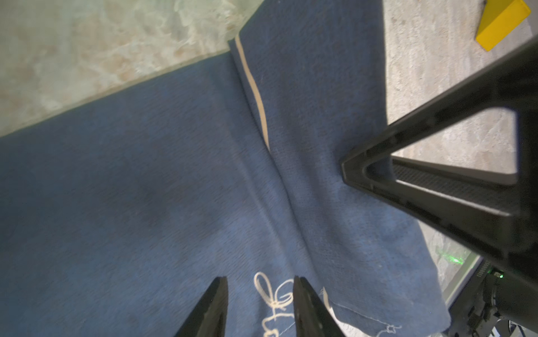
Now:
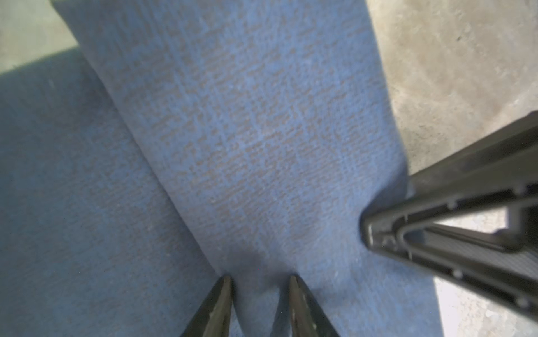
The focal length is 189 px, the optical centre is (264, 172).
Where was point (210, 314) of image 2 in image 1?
on the gripper
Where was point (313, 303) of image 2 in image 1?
on the gripper
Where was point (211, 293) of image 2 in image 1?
on the gripper
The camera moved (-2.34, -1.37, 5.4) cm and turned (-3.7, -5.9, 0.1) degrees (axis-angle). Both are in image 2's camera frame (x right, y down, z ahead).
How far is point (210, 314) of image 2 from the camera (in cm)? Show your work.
Match in image 1: it moves with the camera, so can't triangulate
Estimated depth ≈ 6.7 cm
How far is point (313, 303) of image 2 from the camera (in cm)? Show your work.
Match in image 1: it moves with the camera, so can't triangulate
Estimated depth ≈ 7.2 cm
